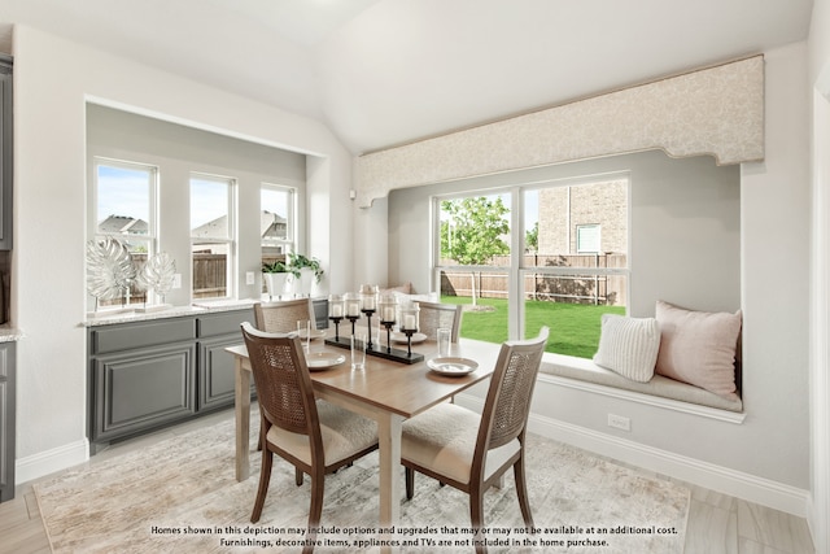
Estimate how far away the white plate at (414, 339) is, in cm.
255.8
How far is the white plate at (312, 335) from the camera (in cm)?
259.8
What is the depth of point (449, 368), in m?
1.97
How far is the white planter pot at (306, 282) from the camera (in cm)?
412.9
